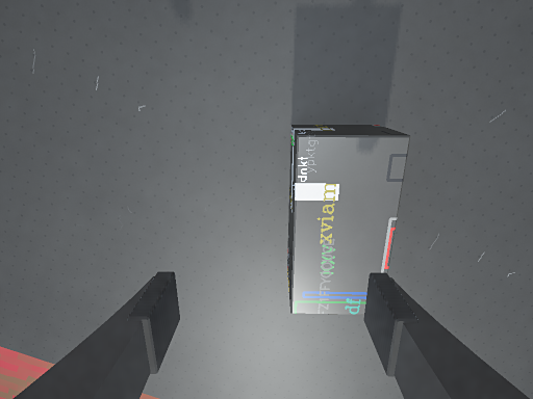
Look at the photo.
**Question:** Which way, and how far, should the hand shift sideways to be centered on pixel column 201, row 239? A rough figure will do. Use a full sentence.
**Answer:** Compared with the fingertips, pixel column 201, row 239 sits off to the side by 2 inches left.

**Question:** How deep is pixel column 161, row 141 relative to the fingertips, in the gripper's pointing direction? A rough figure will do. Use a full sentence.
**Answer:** The forward offset of pixel column 161, row 141 from the gripper's fingertips along the gripper's pointing direction is 3 inches.

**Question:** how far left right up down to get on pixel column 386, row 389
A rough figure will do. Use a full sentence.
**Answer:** For the TCP to aim directly at pixel column 386, row 389, the required in-plane correction is 4 inches right and 6 inches down.

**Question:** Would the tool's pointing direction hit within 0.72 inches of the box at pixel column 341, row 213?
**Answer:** no

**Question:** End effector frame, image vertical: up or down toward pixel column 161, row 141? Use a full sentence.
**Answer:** Judging by the wrist camera, the tool tip reaches alignment with pixel column 161, row 141 by moving up.

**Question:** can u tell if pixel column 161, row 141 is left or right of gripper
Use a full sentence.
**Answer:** To grasp pixel column 161, row 141, the jaws have to slide left.

